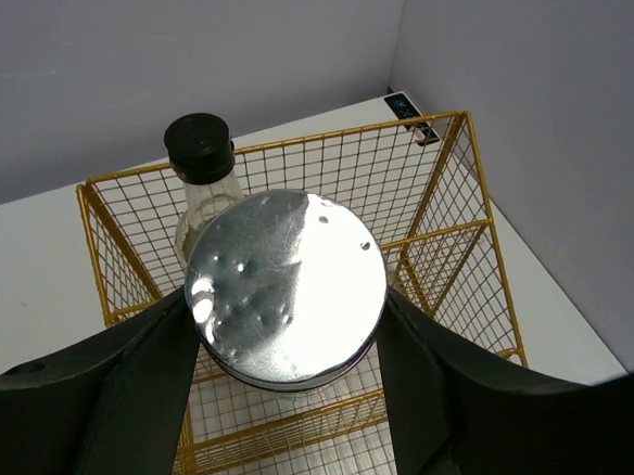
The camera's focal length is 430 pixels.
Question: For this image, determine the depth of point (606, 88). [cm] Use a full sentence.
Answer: Point (606, 88) has a depth from the camera of 37.0 centimeters.

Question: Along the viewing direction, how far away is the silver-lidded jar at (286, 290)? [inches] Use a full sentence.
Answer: Relative to the camera, the silver-lidded jar at (286, 290) sits at a depth of 4.7 inches.

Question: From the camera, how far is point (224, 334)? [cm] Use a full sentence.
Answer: The camera sees point (224, 334) at a depth of 11.3 centimeters.

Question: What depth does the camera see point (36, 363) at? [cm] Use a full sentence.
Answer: The range from the camera to point (36, 363) is 7.8 centimeters.

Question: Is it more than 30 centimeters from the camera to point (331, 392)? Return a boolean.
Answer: true

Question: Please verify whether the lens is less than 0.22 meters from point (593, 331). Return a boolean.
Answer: false

